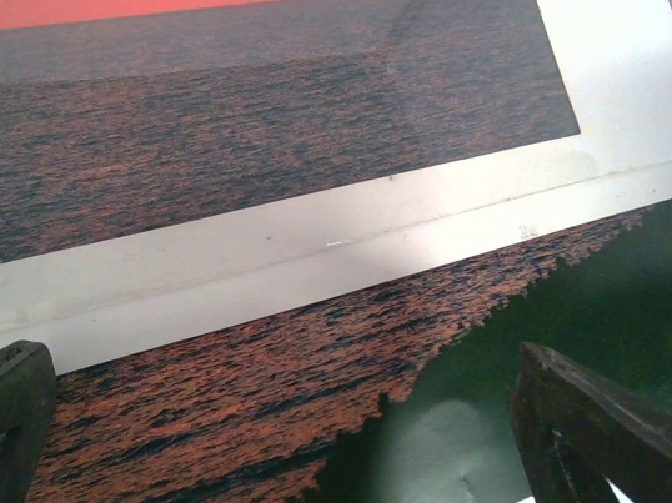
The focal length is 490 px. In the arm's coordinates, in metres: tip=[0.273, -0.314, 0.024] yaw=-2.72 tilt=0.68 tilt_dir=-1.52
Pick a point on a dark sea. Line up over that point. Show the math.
Dark sea: at (34, 141)
Spot straight below the gripper: (258, 360)
Error right in the picture ≈ -0.053 m
Error up in the picture ≈ 0.049 m
Picture right, in the arm's axes = (cos(yaw), sin(yaw)) = (cos(-2.72), sin(-2.72)) = (-0.912, -0.409)
Picture up, in the arm's axes = (-sin(yaw), cos(yaw)) = (0.409, -0.912)
Move = error right · picture right + error up · picture up = -0.053 · (-0.912, -0.409) + 0.049 · (0.409, -0.912) = (0.068, -0.023) m
Target = tip + move = (0.273, -0.314) + (0.068, -0.023) = (0.341, -0.337) m
Length of the move = √(0.068² + (-0.023)²) = 0.072 m
Lined up before the move (within 0.02 m)? 0.072 ≥ 0.02, so no
